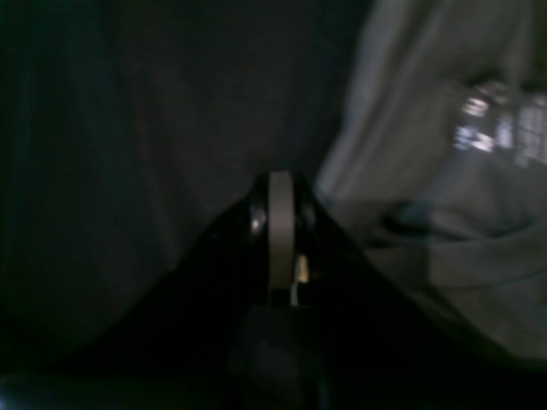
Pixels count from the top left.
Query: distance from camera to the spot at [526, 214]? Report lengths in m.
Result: Estimated at 0.126 m.
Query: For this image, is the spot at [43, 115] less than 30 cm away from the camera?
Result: yes
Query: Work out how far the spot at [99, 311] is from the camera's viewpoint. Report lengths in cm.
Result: 20.6 cm from the camera.
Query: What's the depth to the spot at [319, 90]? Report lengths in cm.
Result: Close to 13.9 cm.
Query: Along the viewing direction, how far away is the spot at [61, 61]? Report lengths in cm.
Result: 16.9 cm or so.
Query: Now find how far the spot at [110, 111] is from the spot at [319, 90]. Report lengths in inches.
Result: About 4.4 in, straight-line.
